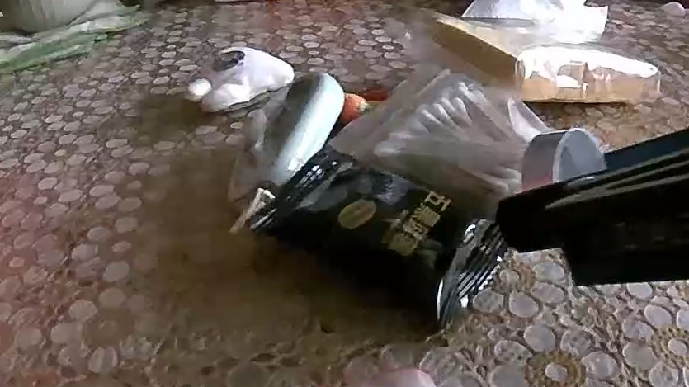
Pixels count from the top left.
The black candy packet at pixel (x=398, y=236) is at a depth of 20.3 centimeters.
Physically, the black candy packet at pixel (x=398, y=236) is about 8.1 centimeters in length.
